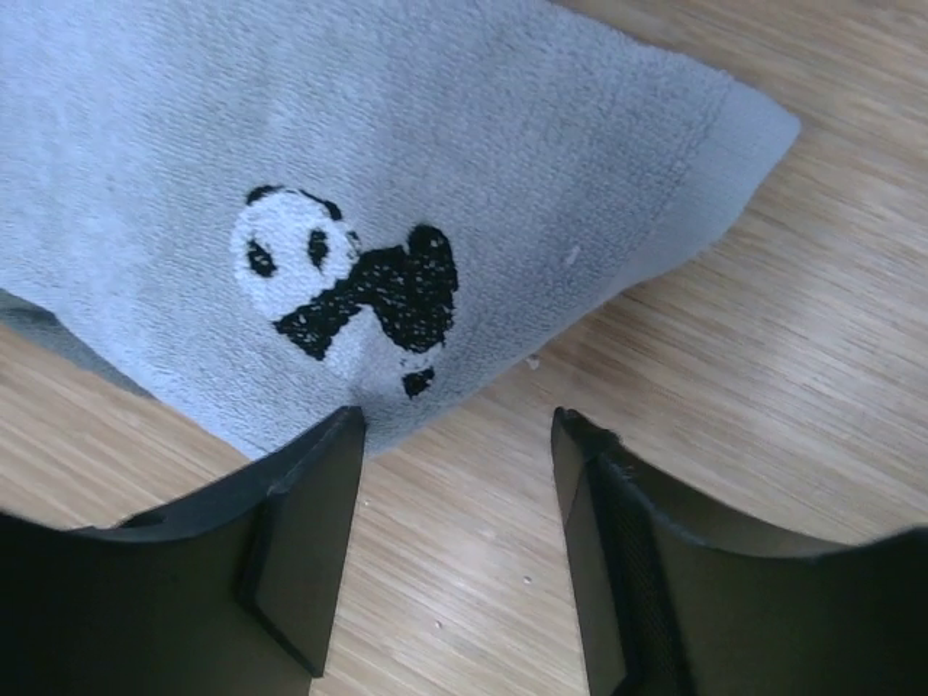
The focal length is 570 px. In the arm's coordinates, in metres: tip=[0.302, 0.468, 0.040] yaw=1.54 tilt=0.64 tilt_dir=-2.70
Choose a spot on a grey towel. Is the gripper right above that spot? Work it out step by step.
Grey towel: pixel (292, 209)
Where the gripper would land: (455, 416)
Offset right in the image: about -0.037 m
Offset up in the image: about 0.053 m
Image right, in the arm's axes = (cos(yaw), sin(yaw)) = (cos(1.54), sin(1.54)) = (0.031, 1.000)
Image up, in the arm's axes = (-sin(yaw), cos(yaw)) = (-1.000, 0.031)
Move = offset right * image right + offset up * image up = -0.037 * (0.031, 1.000) + 0.053 * (-1.000, 0.031) = (-0.054, -0.035) m
Target = tip + move = (0.302, 0.468) + (-0.054, -0.035) = (0.248, 0.433) m
Length of the move = sqrt((-0.054)^2 + (-0.035)^2) = 0.064 m
Lined up (within 0.02 m)? 0.064 >= 0.02, so no
